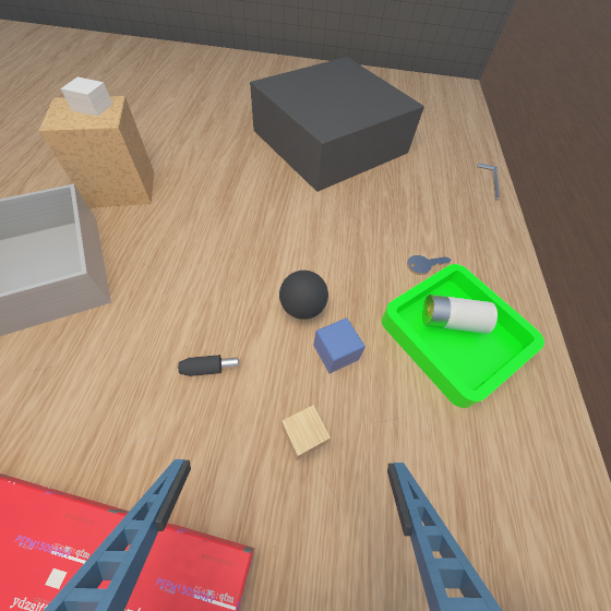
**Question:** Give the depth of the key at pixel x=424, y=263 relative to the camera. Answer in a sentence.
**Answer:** Relative to the camera, the key at pixel x=424, y=263 sits at a depth of 31.2cm.

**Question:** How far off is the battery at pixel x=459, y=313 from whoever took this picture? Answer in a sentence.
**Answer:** The battery at pixel x=459, y=313 sits 25.5cm from the camera.

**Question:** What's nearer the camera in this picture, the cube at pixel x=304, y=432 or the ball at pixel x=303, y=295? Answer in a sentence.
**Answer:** Looking at the cube at pixel x=304, y=432 and the ball at pixel x=303, y=295, what sits nearer the lens is the cube.

